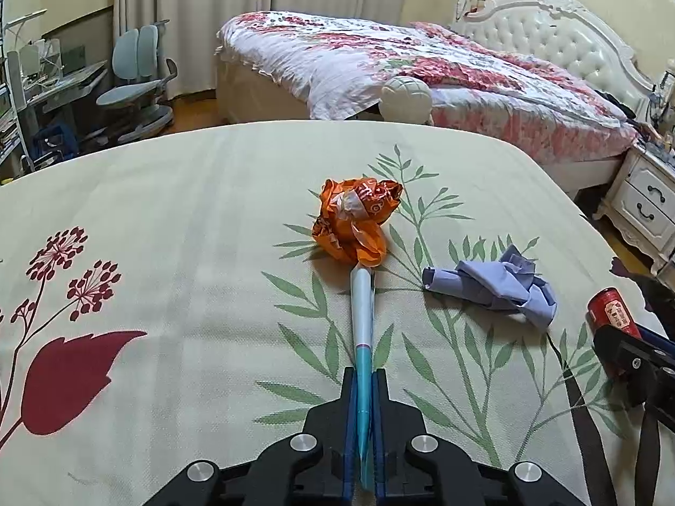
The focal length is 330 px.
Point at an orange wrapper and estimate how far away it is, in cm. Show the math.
Position in the image: (354, 207)
Edges: (343, 261), (365, 177)
Size in the image = √((365 - 343)² + (261 - 177)²) = 87 px
Actual size ≈ 4.1 cm
Distance from the camera = focal length · actual size / size in the image = 330 · 4.1 / 87 = 15.6 cm
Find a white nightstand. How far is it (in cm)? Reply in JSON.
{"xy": [639, 202], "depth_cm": 126.9}
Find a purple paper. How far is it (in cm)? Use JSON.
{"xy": [505, 284], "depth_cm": 14.7}
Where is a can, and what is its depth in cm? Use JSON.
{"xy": [607, 308], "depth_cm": 15.3}
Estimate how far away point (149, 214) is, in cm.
17.9
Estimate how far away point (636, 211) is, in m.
1.301
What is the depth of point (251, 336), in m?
0.134
